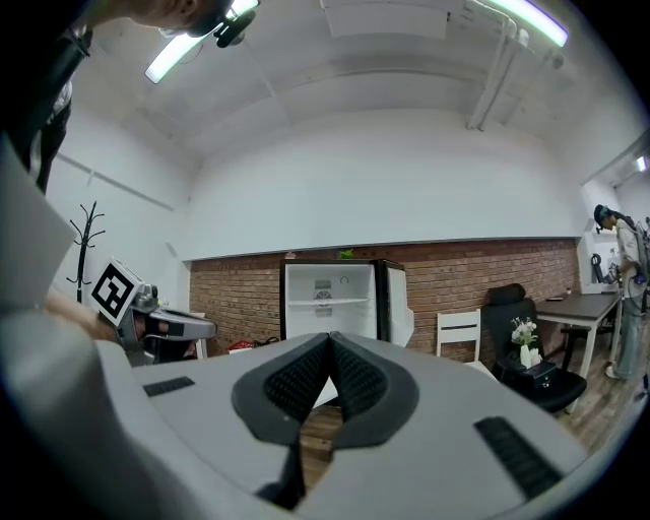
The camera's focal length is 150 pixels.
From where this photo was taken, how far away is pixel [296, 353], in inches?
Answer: 2.9 inches
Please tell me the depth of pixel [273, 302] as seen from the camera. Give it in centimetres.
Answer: 138.1 centimetres
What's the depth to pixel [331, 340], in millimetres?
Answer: 99 millimetres
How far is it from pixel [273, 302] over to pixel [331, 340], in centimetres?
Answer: 142.6 centimetres
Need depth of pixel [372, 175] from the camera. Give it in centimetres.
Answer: 115.5 centimetres
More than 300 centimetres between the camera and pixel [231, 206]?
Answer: Nope
